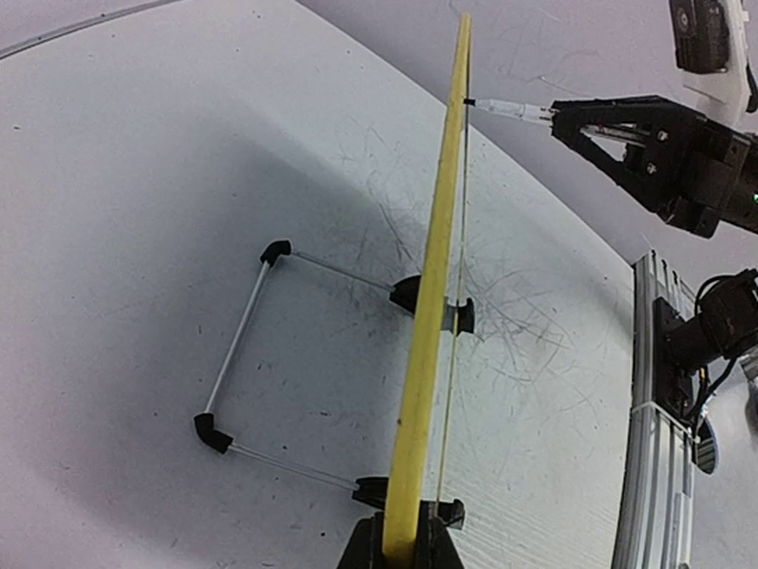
[request] how far is the hand from the marker at the finger tips
[reply] Around 23.6 centimeters.
